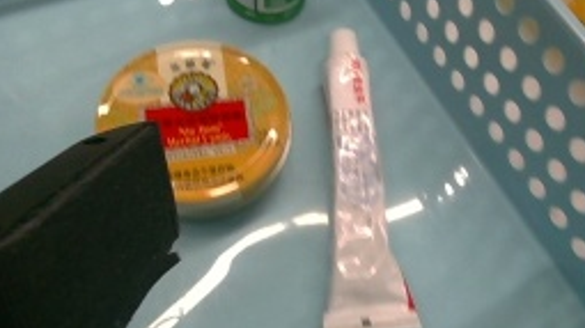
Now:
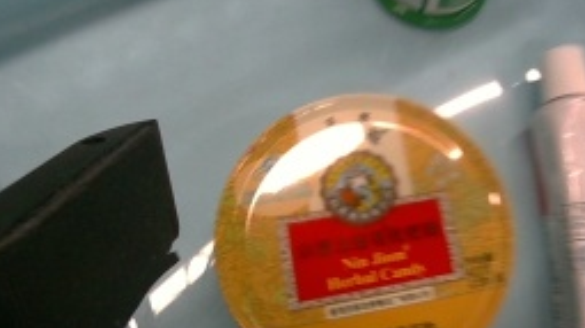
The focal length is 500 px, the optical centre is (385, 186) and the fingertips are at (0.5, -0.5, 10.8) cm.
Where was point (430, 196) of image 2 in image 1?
[239, 98]
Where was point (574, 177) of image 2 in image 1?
[337, 98]
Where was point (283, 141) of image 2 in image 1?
[147, 63]
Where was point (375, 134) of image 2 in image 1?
[207, 63]
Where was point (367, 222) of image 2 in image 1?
[197, 110]
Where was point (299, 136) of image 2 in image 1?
[158, 61]
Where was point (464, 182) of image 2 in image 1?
[260, 91]
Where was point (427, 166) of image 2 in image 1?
[238, 82]
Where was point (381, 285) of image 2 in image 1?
[202, 143]
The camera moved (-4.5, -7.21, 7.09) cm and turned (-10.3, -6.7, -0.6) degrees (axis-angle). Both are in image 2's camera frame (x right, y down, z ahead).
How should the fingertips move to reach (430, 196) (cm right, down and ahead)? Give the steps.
Match in image 1: (239, 98)
Lens distortion: small
Corrected for the turn = (239, 98) rotated by (10.3, 6.7, 0.6) degrees = (297, 4)
Parallax in y = 4 - 196 = -192 px
Pixels from centre = 4 - 186 = -182 px
Depth = (focal length * move down - pixels from centre * move ahead) / parallax = (500 * (-7.21) - (-182) * 7.09) / (-192) = (-3605 - (-1290.38)) / (-192) = -2314.62 / (-192) = 12.1 cm
Right of the camera = (x - centre x) * depth / focal length = (430 - 385) * 12.1 / 500 = 1.1 cm
Down from the camera = (y - centre y) * depth / focal length = (196 - 186) * 12.1 / 500 = 0.2 cm
Offset = (right, down, depth) - fingertips = (1.1, 0.2, 12.1) - (0.5, -0.5, 10.8) = (0.6, 0.7, 1.3) cm
Is that point where the fingertips would close? maybe
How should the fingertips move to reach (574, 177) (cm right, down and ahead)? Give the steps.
Match in image 1: (337, 98)
Lens distortion: small
Corrected for the turn = (337, 98) rotated by (10.3, 6.7, 0.6) degrees = (396, 2)
Parallax in x = 396 - 574 = -178 px
Pixels from centre = 396 - 385 = 11 px
Depth = (focal length * move right - pixels from centre * move ahead) / parallax = (500 * (-4.5) - 11 * 7.09) / (-178) = (-2250 - 77.99) / (-178) = -2327.99 / (-178) = 13.1 cm
Right of the camera = (x - centre x) * depth / focal length = (574 - 385) * 13.1 / 500 = 5.0 cm
Down from the camera = (y - centre y) * depth / focal length = (177 - 186) * 13.1 / 500 = -0.2 cm
Offset = (right, down, depth) - fingertips = (5.0, -0.2, 13.1) - (0.5, -0.5, 10.8) = (4.5, 0.3, 2.3) cm
Is that point where the fingertips would close? no
